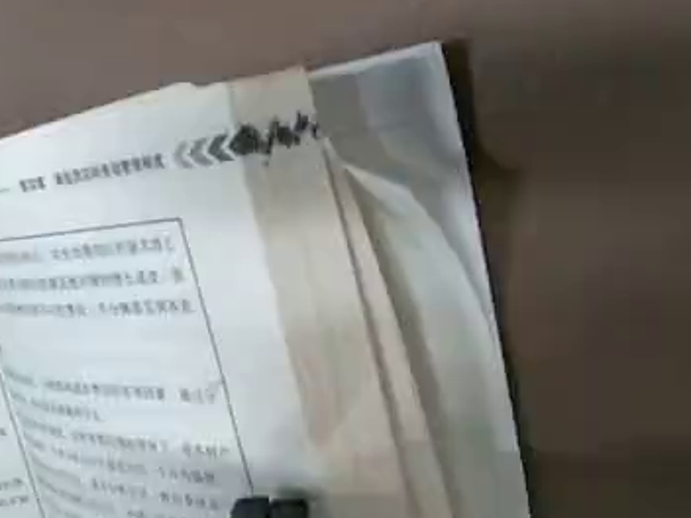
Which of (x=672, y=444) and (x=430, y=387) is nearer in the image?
(x=672, y=444)

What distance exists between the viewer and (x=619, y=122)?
0.133m

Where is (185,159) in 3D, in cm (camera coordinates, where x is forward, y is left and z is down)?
(16.2, 3.4, -2.1)

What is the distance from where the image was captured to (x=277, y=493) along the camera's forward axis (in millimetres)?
177

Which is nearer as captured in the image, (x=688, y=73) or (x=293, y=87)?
(x=688, y=73)

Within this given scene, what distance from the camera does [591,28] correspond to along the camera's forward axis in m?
0.131

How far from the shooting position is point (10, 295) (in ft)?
0.704

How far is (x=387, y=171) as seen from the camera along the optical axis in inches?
6.18

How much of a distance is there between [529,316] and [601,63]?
5.1cm

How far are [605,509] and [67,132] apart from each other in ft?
0.477

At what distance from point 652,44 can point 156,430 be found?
144 mm

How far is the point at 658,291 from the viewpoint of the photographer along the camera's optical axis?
13.7 cm

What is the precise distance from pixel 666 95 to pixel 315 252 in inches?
2.85

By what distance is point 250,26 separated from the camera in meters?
0.175

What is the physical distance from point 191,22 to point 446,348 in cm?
10.0

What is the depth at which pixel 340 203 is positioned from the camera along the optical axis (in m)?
0.157

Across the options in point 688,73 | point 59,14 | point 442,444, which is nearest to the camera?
point 688,73

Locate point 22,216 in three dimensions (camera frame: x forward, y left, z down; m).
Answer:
(0.198, 0.085, -0.011)

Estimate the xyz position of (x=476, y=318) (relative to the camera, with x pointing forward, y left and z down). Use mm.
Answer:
(157, -27, 12)

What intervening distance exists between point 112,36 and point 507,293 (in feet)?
0.414

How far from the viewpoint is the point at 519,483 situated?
163mm

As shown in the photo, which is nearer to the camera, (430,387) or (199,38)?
(430,387)

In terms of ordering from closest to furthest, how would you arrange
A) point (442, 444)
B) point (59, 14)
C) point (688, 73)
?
point (688, 73)
point (442, 444)
point (59, 14)
